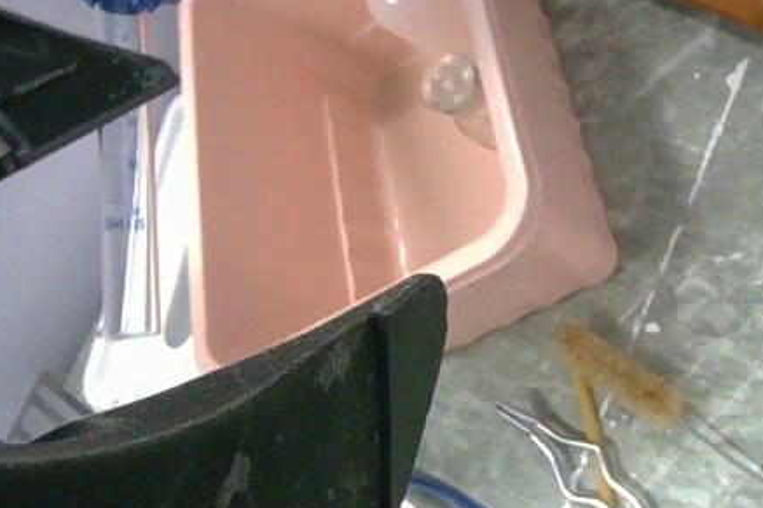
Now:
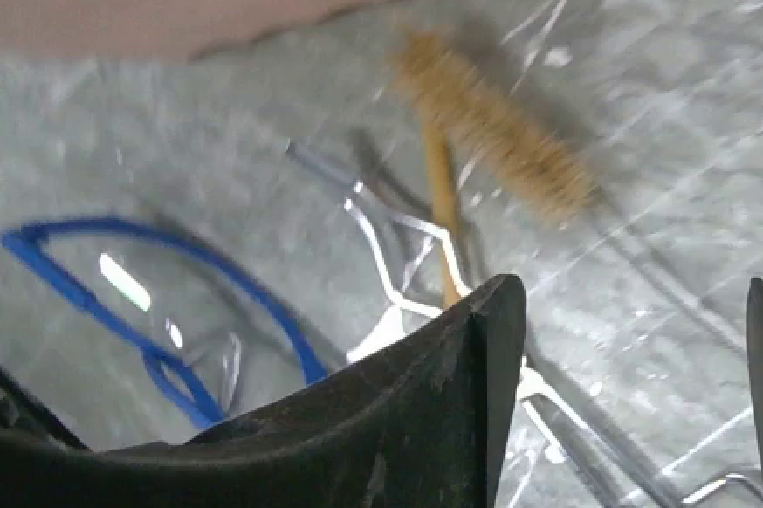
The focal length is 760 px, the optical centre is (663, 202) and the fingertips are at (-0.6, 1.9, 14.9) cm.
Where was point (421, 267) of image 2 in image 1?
[582, 474]
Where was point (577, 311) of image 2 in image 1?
[684, 487]
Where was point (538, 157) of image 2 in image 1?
[648, 388]
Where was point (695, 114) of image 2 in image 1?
[739, 349]
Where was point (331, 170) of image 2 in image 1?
[520, 416]
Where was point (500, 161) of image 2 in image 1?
[625, 394]
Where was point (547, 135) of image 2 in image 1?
[652, 374]
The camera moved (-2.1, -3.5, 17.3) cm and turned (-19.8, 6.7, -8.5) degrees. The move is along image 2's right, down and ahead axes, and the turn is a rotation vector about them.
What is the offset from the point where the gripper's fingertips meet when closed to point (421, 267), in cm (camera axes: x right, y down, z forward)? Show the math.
Match in image 1: (582, 474)
Lens distortion: small
Without the rotation = (582, 474) rotated by (19.8, -6.7, 8.5) degrees = (478, 183)
Disparity in y = 183 − 267 = -84 px
Pixels from centre = 183 − 202 = -19 px
Depth = (focal length × move down − pixels from centre × move ahead) / disparity = (760 × (-3.5) − (-19) × 17.3) / (-84) = (-2660 − (-328.7)) / (-84) = -2331.3 / (-84) = 27.8 cm
Right of the camera = (x − centre x) × depth / focal length = (421 − 663) × 27.8 / 760 = -8.9 cm
Down from the camera = (y − centre y) × depth / focal length = (267 − 202) × 27.8 / 760 = 2.4 cm
Offset = (right, down, depth) − fingertips = (-8.9, 2.4, 27.8) − (-0.6, 1.9, 14.9) = (-8.3, 0.5, 12.9) cm
Is that point where the fingertips would close? no
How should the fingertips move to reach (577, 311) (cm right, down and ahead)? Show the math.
Match in image 1: (684, 487)
Lens distortion: small
Without the rotation = (684, 487) rotated by (19.8, -6.7, 8.5) degrees = (575, 207)
Disparity in y = 207 − 311 = -104 px
Pixels from centre = 207 − 202 = 5 px
Depth = (focal length × move down − pixels from centre × move ahead) / disparity = (760 × (-3.5) − 5 × 17.3) / (-104) = (-2660 − 86.5) / (-104) = -2746.5 / (-104) = 26.4 cm
Right of the camera = (x − centre x) × depth / focal length = (577 − 663) × 26.4 / 760 = -3.0 cm
Down from the camera = (y − centre y) × depth / focal length = (311 − 202) × 26.4 / 760 = 3.8 cm
Offset = (right, down, depth) − fingertips = (-3.0, 3.8, 26.4) − (-0.6, 1.9, 14.9) = (-2.4, 1.9, 11.5) cm
Is that point where the fingertips would close? no
